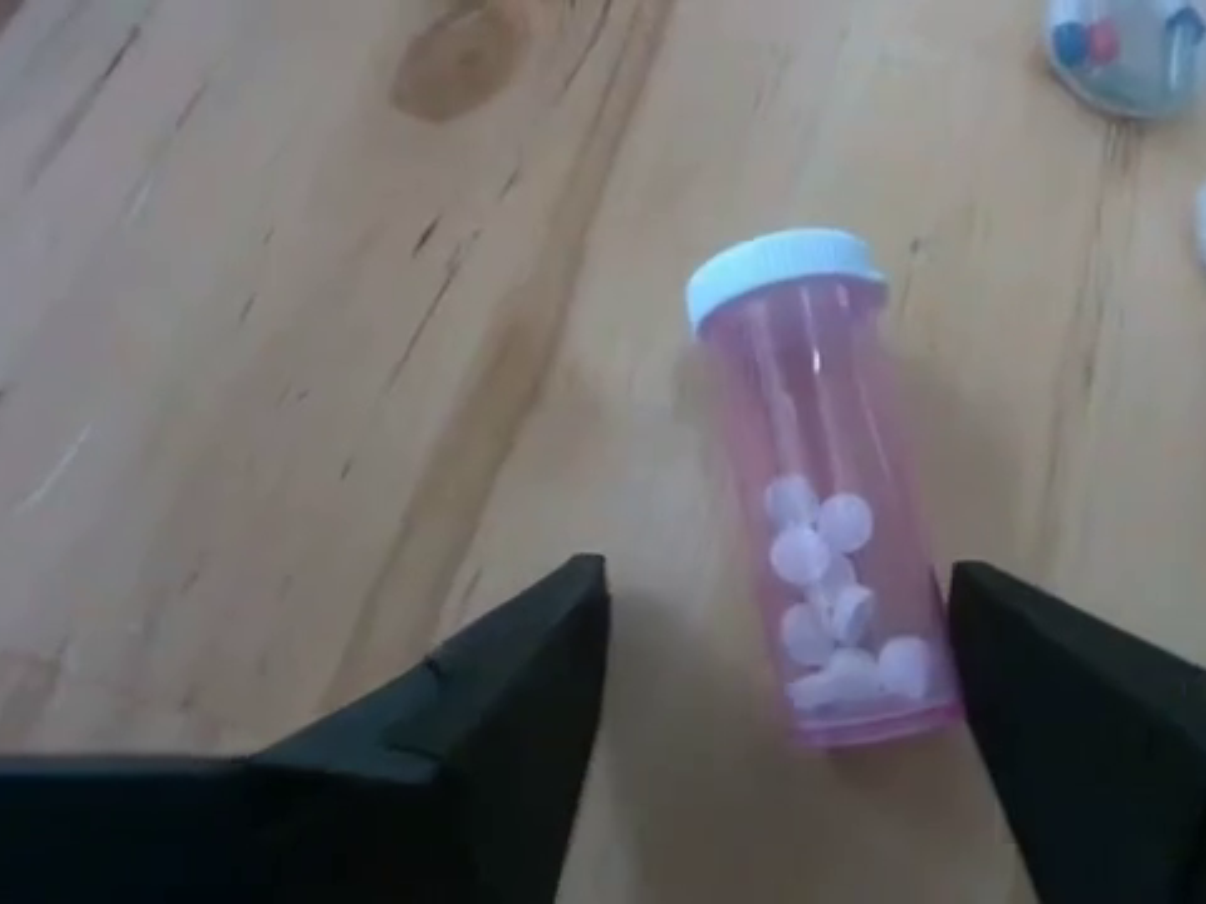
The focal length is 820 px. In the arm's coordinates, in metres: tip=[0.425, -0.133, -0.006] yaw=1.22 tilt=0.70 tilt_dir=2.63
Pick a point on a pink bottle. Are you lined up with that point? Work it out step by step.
Pink bottle: pixel (820, 583)
Going straight down, the gripper lands at: (793, 600)
Error right in the image ≈ 0.002 m
Error up in the image ≈ 0.001 m
Image right, in the arm's axes = (cos(yaw), sin(yaw)) = (cos(1.22), sin(1.22)) = (0.344, 0.939)
Image up, in the arm's axes = (-sin(yaw), cos(yaw)) = (-0.939, 0.344)
Move = error right × image right + error up × image up = 0.002 × (0.344, 0.939) + 0.001 × (-0.939, 0.344) = (0.000, 0.002) m
New position = tip + move = (0.425, -0.133) + (0.000, 0.002) = (0.425, -0.131) m
Length of the move = √(0.000² + 0.002²) = 0.002 m
Lined up (within 0.02 m)? 0.002 < 0.02, so yes
